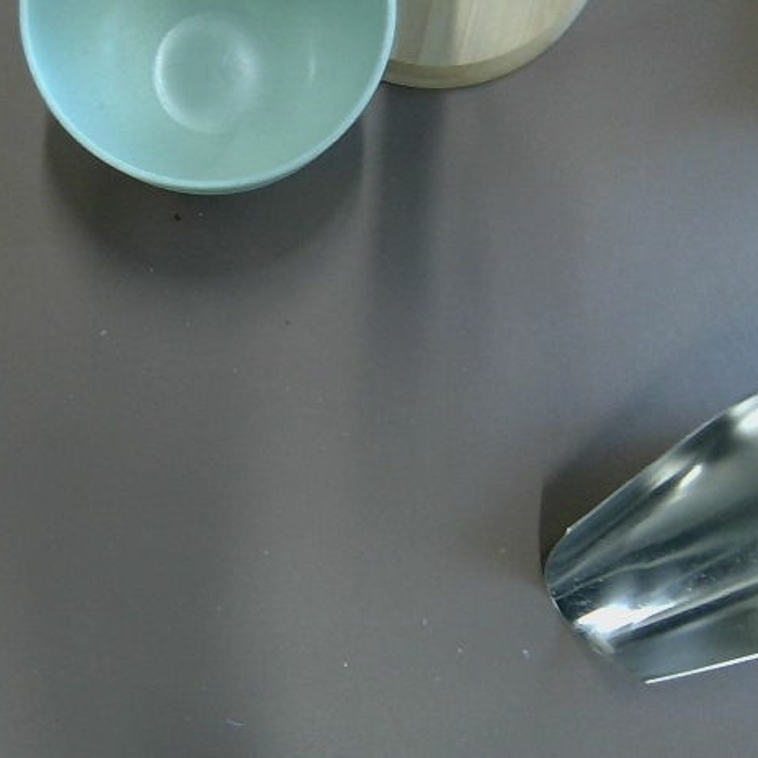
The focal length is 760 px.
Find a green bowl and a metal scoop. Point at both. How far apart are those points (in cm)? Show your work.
Green bowl: at (205, 84), depth: about 32.0 cm
Metal scoop: at (673, 577), depth: about 30.1 cm
Gap in the image plane: about 27.8 cm
Depth gap = 32.0 - 30.1 = 1.9 cm
Distance = sqrt(gap in the image plane^2 + depth gap^2) = sqrt(27.8^2 + 1.9^2) = 27.9 cm
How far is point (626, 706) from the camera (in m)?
0.314
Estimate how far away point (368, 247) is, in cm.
32.3
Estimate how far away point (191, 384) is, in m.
0.319
